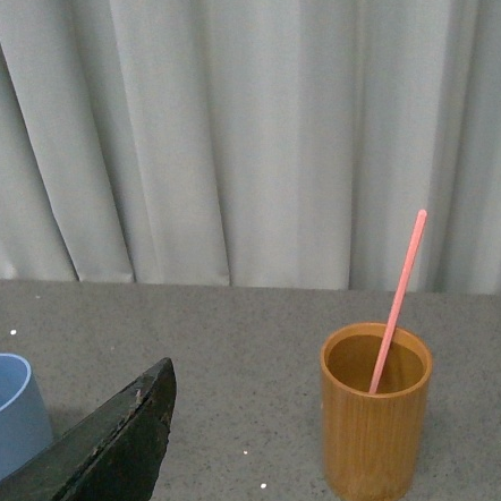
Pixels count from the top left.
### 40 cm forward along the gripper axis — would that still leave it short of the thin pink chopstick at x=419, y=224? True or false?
false

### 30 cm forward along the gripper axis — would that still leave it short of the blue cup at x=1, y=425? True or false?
false

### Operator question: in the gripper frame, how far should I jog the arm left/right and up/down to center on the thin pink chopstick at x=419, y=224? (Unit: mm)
right: 71 mm, down: 75 mm

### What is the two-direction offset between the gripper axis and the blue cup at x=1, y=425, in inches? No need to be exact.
left: 10 in, down: 8 in

